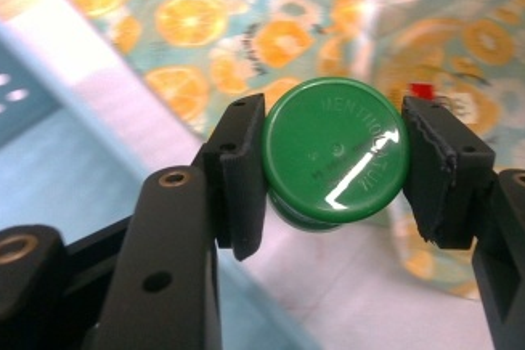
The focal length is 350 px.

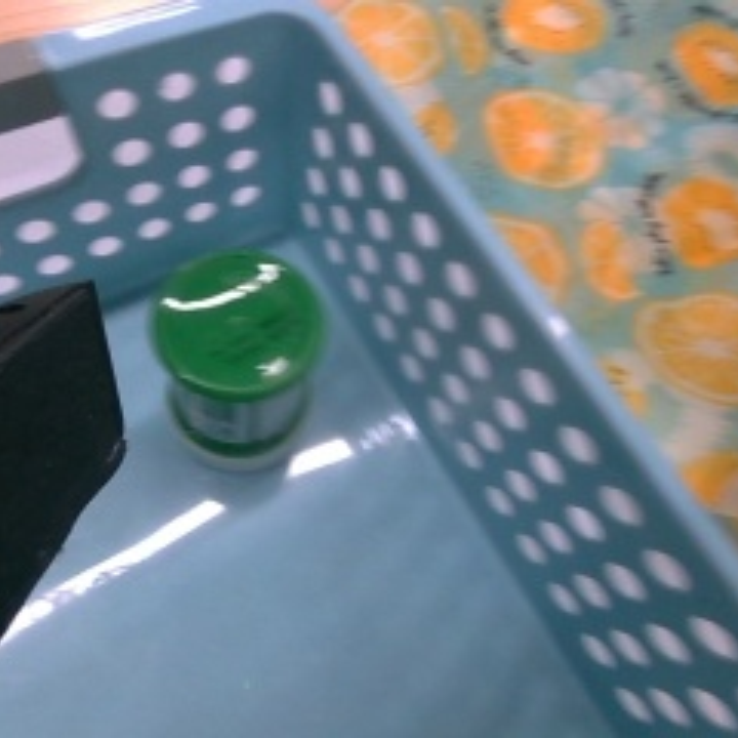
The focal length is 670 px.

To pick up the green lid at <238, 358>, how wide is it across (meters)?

0.037 m

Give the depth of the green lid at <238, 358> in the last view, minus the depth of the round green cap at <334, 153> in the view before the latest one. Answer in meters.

0.066 m

